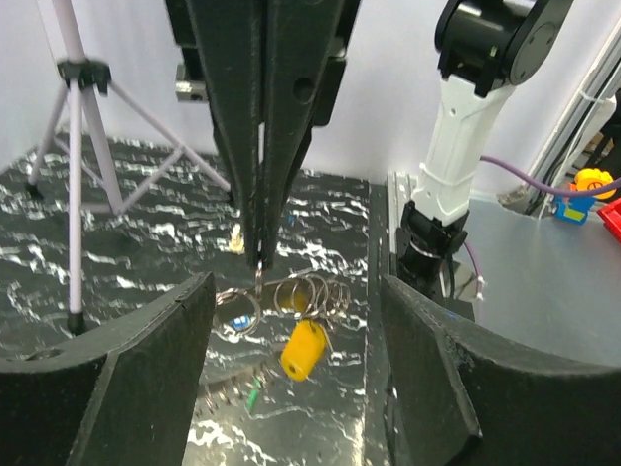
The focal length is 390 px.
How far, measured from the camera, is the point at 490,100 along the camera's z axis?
0.40 metres

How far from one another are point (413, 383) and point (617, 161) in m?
1.81

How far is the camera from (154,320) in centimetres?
9.3

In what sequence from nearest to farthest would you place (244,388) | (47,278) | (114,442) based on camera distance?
(114,442)
(244,388)
(47,278)

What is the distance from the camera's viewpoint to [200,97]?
194mm

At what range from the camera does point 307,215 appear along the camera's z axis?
731mm

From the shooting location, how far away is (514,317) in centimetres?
60.8

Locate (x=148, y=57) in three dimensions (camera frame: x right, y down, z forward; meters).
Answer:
(-0.318, -0.346, 0.752)

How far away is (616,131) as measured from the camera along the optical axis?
148.3cm

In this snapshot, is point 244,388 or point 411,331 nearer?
point 411,331

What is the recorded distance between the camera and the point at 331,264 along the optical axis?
0.64 meters

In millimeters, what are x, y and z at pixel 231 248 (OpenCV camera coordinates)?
(-131, 26, 637)

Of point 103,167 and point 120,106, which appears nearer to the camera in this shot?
point 103,167

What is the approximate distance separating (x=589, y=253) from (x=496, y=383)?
85.6cm

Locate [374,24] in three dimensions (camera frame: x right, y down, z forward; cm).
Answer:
(11.0, -36.1, 67.3)

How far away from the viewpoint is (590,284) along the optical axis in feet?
2.25

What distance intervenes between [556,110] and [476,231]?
27.0 centimetres

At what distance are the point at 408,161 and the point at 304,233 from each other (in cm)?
31.3

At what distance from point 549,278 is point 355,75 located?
50.7cm

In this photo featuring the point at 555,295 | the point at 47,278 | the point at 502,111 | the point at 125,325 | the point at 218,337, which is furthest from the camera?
the point at 502,111

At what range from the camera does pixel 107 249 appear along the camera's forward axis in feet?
1.98

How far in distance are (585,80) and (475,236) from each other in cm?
32.7

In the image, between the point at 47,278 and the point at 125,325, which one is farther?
the point at 47,278
